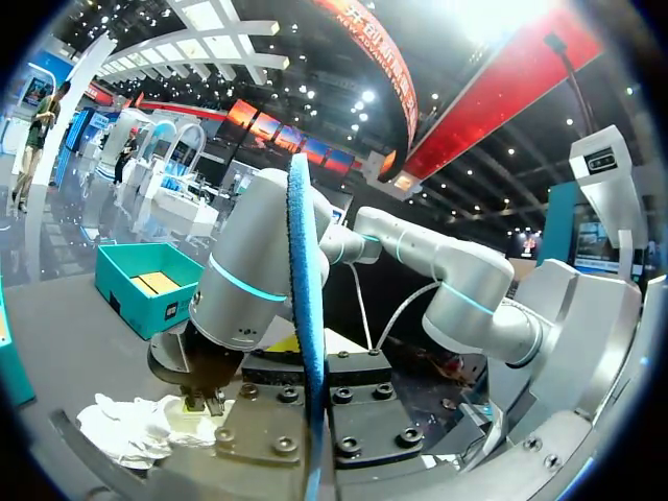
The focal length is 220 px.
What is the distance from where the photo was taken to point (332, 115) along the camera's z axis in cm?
583.7

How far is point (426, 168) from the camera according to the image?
6002 millimetres

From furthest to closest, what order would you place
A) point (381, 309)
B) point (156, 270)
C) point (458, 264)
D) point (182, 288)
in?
point (381, 309) → point (156, 270) → point (182, 288) → point (458, 264)

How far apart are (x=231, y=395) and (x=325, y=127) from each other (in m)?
7.57

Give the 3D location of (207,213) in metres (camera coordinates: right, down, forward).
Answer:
(-2.929, -0.892, 4.825)

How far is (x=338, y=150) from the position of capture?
673.6 cm

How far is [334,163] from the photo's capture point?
676.5 cm

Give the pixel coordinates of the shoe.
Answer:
(137,428)

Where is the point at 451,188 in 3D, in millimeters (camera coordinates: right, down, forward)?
(4388, -2157, 6677)

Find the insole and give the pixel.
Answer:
(305, 314)

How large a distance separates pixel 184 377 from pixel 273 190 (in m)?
0.23

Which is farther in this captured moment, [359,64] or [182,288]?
[359,64]

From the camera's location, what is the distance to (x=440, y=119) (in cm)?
398.7

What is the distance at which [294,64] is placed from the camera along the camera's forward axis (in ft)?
13.64

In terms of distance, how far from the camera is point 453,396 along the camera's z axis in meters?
2.12

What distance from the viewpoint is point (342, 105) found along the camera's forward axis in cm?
522.5

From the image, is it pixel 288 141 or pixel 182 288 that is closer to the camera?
pixel 182 288

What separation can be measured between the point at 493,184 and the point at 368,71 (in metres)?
4.88

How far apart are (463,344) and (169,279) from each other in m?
1.00
